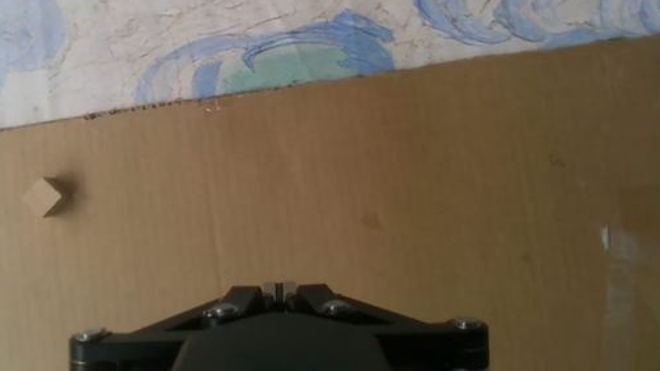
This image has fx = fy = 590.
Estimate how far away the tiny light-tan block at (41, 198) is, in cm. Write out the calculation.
Real size ≈ 2.1 cm
Endpoints: (31, 209), (53, 187)
Size in the image = √((53 − 31)² + (209 − 187)²) = 31 px
Depth = focal length × real size ÷ size in the image = 590 × 2.1 ÷ 31 = 40.0 cm
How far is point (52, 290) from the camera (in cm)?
41.8
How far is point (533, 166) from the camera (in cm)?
42.1
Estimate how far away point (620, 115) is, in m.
0.424
